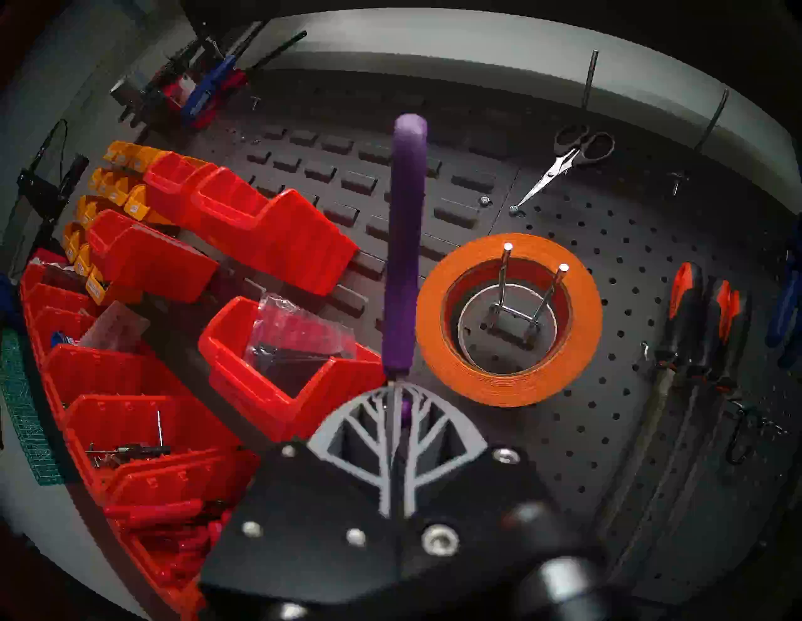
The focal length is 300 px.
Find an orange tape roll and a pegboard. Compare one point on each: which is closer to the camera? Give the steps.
Orange tape roll: pixel (471, 266), depth: about 20.6 cm
Pegboard: pixel (315, 134), depth: about 46.2 cm
Depths: 20.6 < 46.2
Closer: orange tape roll
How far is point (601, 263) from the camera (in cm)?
30.2
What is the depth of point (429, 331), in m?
0.204
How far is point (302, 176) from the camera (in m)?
0.451
